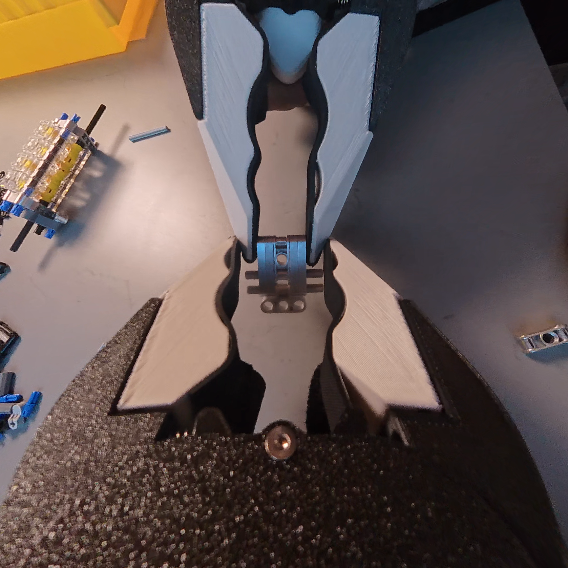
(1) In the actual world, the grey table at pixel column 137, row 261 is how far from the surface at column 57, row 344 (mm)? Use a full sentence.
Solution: The distance from the grey table at pixel column 137, row 261 to the surface at column 57, row 344 is 85 mm.
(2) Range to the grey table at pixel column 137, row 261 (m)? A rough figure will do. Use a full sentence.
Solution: The depth of the grey table at pixel column 137, row 261 is 0.21 m.
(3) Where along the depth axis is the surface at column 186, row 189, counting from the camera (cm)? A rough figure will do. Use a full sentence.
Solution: The surface at column 186, row 189 sits 22 cm from the camera.
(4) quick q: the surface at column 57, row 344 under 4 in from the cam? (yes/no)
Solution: No.
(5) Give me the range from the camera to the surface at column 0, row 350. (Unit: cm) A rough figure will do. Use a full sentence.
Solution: The surface at column 0, row 350 is at a depth of 21 cm.
